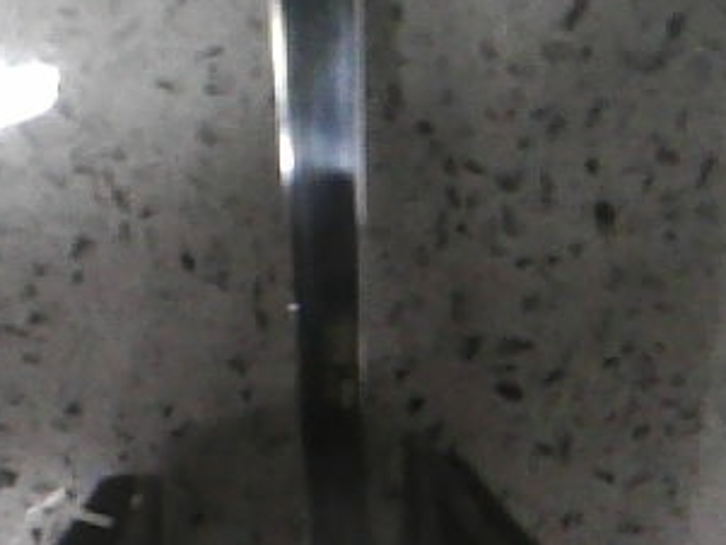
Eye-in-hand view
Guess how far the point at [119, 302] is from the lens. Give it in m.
0.118 m
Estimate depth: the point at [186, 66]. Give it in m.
0.110 m
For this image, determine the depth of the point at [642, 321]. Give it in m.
0.126 m
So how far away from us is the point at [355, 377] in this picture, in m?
0.124 m
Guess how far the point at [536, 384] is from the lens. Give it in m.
0.127 m
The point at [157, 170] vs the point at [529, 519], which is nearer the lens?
the point at [157, 170]
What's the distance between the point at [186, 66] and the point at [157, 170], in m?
0.011 m
